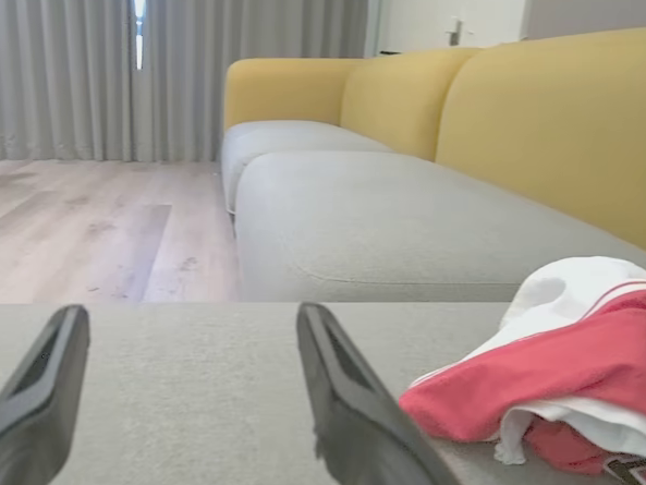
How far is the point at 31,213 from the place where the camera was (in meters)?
2.140

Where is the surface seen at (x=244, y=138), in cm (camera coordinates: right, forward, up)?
(-31.4, 216.3, 41.7)

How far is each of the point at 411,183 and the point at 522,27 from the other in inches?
42.79

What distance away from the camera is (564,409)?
27.1 cm

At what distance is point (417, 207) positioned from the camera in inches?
37.17

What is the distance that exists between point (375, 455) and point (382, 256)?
677 mm

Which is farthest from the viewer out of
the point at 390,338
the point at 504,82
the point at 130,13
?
the point at 130,13

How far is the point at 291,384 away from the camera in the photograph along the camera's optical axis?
350 millimetres

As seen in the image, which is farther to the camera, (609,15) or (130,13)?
(130,13)

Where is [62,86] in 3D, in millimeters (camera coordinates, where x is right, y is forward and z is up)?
(-1737, 3381, 1075)

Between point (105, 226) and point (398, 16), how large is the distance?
203.1 cm

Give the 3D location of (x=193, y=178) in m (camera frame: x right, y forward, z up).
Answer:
(-0.756, 3.102, 0.385)

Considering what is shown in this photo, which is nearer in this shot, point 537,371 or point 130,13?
point 537,371

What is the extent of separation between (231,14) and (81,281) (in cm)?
259.3

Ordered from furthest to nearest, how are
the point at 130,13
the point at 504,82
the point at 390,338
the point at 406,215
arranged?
the point at 130,13, the point at 504,82, the point at 406,215, the point at 390,338

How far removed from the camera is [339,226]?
855mm

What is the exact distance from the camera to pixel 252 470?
269 millimetres

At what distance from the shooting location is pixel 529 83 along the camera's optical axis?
4.417 ft

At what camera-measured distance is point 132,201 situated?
2.466 metres

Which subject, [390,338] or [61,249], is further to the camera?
[61,249]

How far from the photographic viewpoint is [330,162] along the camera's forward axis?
4.591ft

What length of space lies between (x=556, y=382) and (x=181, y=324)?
10.56 inches

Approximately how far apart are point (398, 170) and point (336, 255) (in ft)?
2.007
